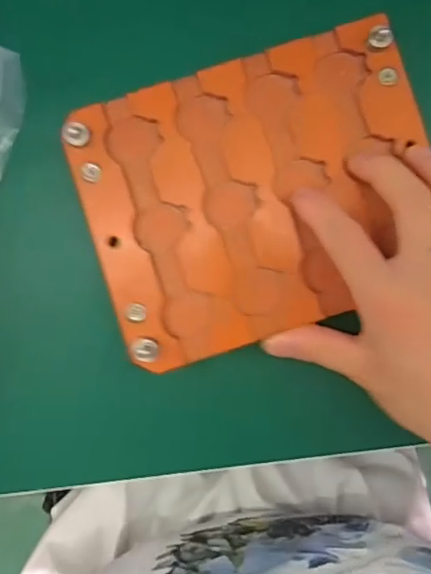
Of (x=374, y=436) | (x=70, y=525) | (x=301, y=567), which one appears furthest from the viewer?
(x=70, y=525)

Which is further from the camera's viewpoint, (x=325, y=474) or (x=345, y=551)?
(x=325, y=474)

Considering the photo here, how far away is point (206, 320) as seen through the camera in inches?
11.76

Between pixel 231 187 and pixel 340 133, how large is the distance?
67 mm

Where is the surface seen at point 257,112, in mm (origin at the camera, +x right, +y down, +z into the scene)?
(23, -97, 290)

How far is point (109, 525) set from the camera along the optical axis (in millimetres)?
392

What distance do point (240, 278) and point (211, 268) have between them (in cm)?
1.7

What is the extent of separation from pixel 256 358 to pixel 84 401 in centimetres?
10.9

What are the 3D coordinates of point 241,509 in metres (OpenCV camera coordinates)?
(0.019, 0.157, 0.395)

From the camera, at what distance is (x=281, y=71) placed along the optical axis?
28.9 cm

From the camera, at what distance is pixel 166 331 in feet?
0.98

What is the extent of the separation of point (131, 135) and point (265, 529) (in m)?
0.26

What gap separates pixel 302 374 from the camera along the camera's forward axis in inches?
11.81

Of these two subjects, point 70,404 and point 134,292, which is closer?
point 134,292

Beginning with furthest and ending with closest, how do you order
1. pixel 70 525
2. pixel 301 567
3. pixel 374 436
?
pixel 70 525
pixel 301 567
pixel 374 436

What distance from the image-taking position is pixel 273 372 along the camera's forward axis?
1.003 feet

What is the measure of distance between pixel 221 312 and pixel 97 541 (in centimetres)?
20.8

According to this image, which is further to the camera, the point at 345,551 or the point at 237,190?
the point at 345,551

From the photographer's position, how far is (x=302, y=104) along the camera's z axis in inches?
11.40

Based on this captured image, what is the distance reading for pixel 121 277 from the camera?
29.5 centimetres

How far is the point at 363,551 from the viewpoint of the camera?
1.069 feet

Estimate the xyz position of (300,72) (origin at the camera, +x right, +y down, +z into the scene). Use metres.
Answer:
(0.047, -0.120, 0.288)

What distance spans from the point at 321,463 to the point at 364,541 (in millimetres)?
90
